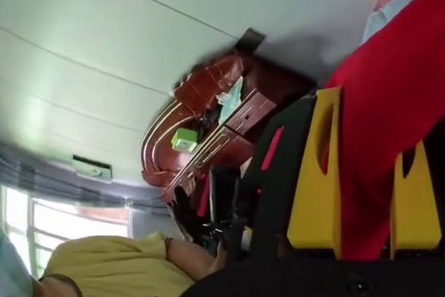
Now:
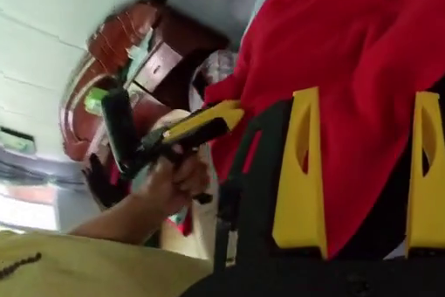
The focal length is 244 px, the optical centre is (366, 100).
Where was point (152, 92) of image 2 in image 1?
[243, 134]
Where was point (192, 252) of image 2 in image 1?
hidden
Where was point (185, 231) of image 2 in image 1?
hidden
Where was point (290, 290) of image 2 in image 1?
on the gripper
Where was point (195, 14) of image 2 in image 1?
[283, 61]
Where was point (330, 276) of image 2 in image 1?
on the gripper
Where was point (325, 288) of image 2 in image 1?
on the gripper
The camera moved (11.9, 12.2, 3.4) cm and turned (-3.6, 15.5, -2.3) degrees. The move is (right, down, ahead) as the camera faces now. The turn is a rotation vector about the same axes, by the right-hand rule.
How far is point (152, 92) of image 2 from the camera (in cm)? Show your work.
Match in image 1: (243, 134)
Lens distortion: too large to triangulate
Estimated depth ≈ 92.0 cm
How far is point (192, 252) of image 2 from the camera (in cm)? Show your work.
Match in image 1: hidden, so can't triangulate
Estimated depth ≈ 86.5 cm
